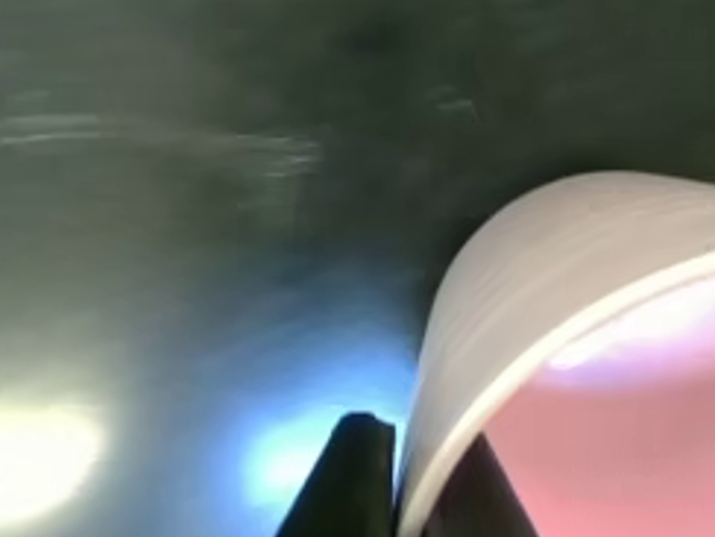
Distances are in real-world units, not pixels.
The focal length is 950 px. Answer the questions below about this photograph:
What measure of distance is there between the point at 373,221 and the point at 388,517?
7.9 centimetres

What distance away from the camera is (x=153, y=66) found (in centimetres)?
14.7

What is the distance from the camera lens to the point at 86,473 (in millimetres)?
159

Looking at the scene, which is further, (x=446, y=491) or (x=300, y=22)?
(x=300, y=22)

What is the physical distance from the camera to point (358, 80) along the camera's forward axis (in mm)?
151

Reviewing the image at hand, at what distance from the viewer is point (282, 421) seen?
16.1 cm

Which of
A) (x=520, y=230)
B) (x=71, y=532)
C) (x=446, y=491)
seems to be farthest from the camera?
(x=71, y=532)

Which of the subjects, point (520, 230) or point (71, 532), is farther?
point (71, 532)

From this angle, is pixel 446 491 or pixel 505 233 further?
pixel 505 233

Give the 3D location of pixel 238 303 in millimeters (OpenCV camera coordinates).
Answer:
(-19, 5, 156)

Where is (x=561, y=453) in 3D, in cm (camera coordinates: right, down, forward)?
(3.4, 3.1, 16.2)

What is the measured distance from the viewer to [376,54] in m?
0.150

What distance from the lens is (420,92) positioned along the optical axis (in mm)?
152

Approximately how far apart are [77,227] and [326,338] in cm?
4.4

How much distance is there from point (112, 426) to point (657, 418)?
9.1cm

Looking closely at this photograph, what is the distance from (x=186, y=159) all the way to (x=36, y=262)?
0.029 meters

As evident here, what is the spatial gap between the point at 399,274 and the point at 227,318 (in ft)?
0.096

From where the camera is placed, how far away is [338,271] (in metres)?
0.157

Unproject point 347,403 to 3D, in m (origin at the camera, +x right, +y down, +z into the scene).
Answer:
(-0.002, 0.022, 0.161)

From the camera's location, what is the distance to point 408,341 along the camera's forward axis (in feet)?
0.526

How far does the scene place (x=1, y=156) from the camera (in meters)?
0.147

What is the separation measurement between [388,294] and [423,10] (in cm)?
4.7

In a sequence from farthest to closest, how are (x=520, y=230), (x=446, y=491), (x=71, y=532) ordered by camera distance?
(x=71, y=532)
(x=520, y=230)
(x=446, y=491)
